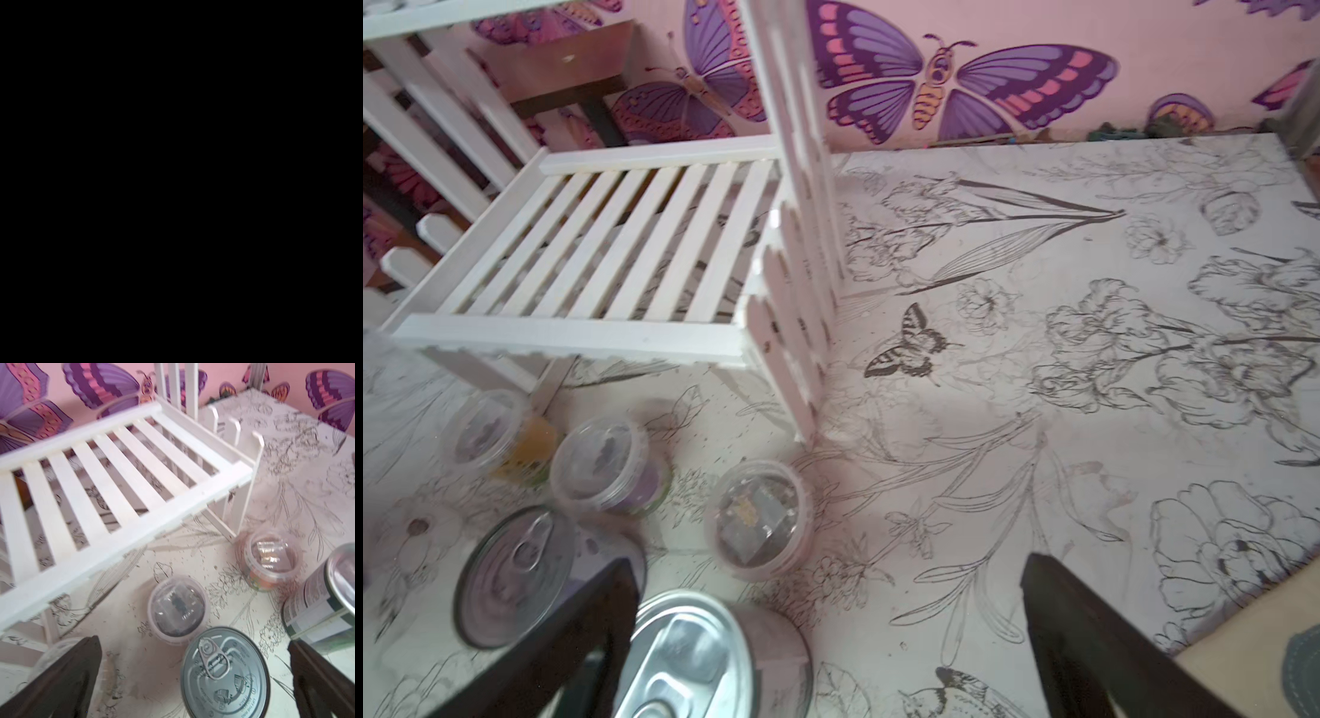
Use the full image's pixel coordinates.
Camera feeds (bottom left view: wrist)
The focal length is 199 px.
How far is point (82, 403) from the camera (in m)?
0.451
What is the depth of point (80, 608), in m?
0.280
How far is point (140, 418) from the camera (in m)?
0.293
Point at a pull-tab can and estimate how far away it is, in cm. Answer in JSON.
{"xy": [224, 673], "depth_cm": 16.5}
